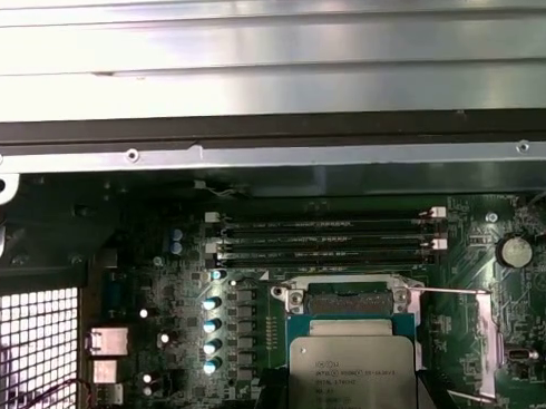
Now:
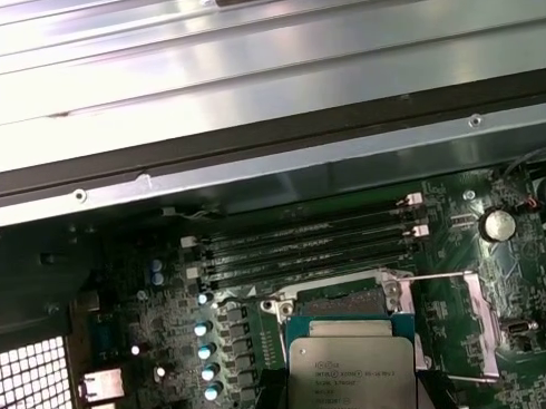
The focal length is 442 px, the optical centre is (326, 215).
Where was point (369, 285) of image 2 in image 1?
[379, 289]
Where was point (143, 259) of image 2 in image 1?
[164, 226]
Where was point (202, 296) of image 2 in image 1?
[216, 272]
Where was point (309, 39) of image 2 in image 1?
[360, 39]
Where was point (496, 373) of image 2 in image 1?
[492, 394]
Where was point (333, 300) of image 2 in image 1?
[342, 297]
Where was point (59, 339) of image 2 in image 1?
[74, 290]
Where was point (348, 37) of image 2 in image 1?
[398, 44]
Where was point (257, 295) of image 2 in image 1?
[269, 280]
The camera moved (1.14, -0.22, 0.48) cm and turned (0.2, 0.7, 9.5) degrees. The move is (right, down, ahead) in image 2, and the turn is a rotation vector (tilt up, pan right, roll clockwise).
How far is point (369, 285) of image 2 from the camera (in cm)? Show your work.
In image 1: (379, 289)
Lens distortion: small
Without the rotation = (379, 289) rotated by (-0.2, -0.7, -9.5) degrees = (385, 281)
Shift in x = 385 - 369 = 16 px
Pixels from centre = 385 - 326 = 59 px
Depth = (focal length * move right - pixels from centre * move ahead) / shift = (442 * 1.14 - 59 * 0.48) / 16 = (503.88 - 28.32) / 16 = 475.56 / 16 = 29.7 cm
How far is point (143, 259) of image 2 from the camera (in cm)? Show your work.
In image 1: (164, 226)
Lens distortion: small
Without the rotation = (164, 226) rotated by (-0.2, -0.7, -9.5) degrees = (162, 255)
Shift in x = 162 - 143 = 19 px
Pixels from centre = 162 - 326 = -164 px
Depth = (focal length * move right - pixels from centre * move ahead) / shift = (442 * 1.14 - (-164) * 0.48) / 19 = (503.88 - (-78.72)) / 19 = 582.6 / 19 = 30.7 cm
